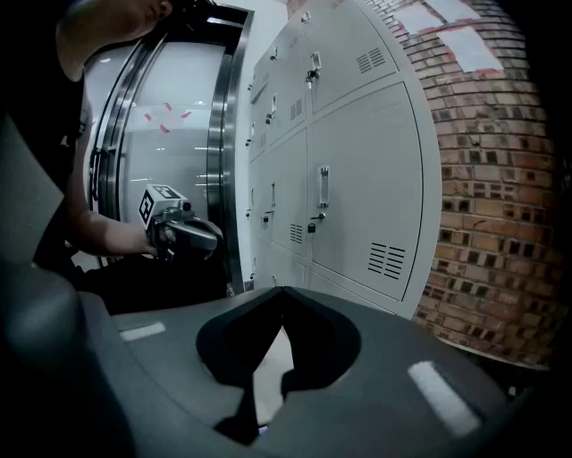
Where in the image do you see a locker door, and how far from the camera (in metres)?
(357, 193), 0.282 metres

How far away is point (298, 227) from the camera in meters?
0.480

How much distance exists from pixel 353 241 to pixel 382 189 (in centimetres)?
13.4

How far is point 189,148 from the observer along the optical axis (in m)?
0.918

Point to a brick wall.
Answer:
(492,207)

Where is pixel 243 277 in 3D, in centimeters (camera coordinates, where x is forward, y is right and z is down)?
(101.6, -34.1, 40.5)

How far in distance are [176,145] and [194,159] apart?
0.225m

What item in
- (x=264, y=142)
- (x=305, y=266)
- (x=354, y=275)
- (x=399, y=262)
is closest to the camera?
(x=399, y=262)

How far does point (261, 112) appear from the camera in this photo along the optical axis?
0.686 meters

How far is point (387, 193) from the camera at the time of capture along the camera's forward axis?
0.227 m

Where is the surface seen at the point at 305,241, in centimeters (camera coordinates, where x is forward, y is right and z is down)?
(45.5, 6.5, 4.7)

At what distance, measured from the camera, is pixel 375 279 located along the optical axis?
0.850 feet

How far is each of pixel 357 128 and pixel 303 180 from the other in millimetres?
224

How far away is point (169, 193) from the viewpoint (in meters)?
0.245

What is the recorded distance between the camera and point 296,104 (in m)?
0.410

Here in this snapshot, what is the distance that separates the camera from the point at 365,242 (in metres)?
0.279

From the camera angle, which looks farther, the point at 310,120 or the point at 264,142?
the point at 264,142

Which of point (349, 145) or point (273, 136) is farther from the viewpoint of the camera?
point (273, 136)

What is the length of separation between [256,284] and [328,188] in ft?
3.028
